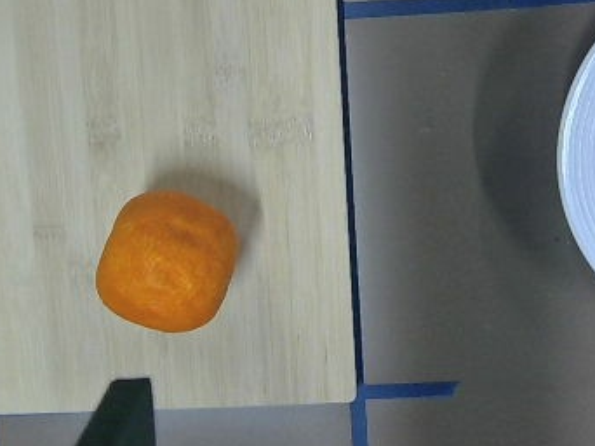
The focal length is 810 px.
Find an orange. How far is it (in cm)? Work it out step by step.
Position in the image: (169, 260)
Opposite edges: (144, 326), (191, 197)
Apparent span = sqrt((191 - 144)^2 + (326 - 197)^2) = 137 px
Actual span: about 7.2 cm
Depth = focal length * actual span / apparent span = 810 * 7.2 / 137 = 42.6 cm
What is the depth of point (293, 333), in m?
0.495
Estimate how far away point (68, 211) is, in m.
0.487
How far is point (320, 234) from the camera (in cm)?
48.5
